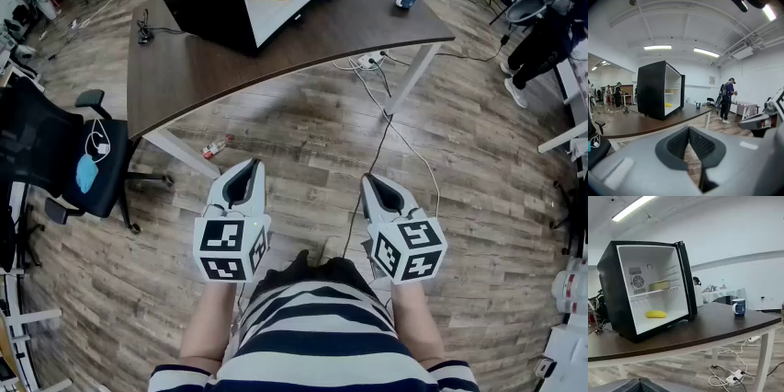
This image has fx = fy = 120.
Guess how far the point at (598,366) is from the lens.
about 41 centimeters

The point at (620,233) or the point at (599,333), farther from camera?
the point at (620,233)

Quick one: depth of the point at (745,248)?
about 326 centimeters

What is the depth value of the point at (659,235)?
about 386 centimeters

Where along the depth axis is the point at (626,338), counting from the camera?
about 60 centimeters

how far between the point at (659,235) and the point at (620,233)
about 134 centimeters

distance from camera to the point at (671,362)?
about 155 centimeters

